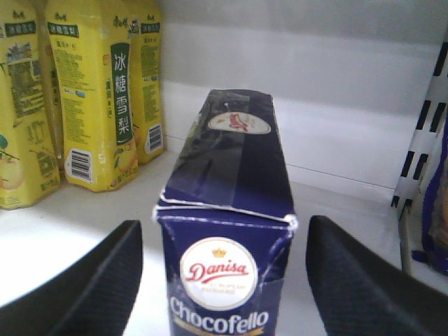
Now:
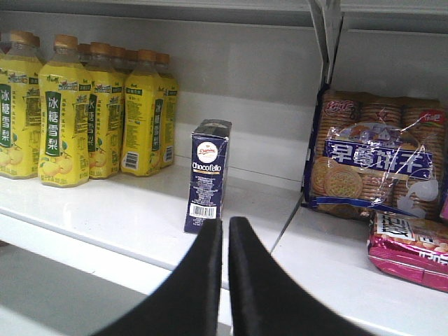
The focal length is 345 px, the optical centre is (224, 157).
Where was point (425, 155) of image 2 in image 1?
out of view
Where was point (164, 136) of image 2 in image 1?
[143, 111]
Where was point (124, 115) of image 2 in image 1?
[56, 78]
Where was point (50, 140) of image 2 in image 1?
out of view
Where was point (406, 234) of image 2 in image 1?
out of view
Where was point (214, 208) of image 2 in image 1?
out of view
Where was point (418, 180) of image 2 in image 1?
out of view
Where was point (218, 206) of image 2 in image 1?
out of view
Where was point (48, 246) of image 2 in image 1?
out of view
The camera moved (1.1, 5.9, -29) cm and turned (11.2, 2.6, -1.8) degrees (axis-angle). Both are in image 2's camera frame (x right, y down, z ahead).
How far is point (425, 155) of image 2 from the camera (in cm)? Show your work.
Match in image 1: out of view, so can't triangulate
Estimated depth ≈ 47.0 cm
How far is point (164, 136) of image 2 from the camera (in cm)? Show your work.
Match in image 1: (143, 111)
Lens distortion: small
Corrected for the turn = (143, 111) rotated by (-11.2, -2.6, 1.8) degrees = (127, 176)
Parallax in y = 176 - 136 = 40 px
Pixels from centre = 176 - 157 = 19 px
Depth = (focal length × move down - pixels from centre × move ahead) / parallax = (345 × 5.9 - 19 × (-29)) / 40 = (2035.5 - (-551)) / 40 = 2586.5 / 40 = 64.7 cm
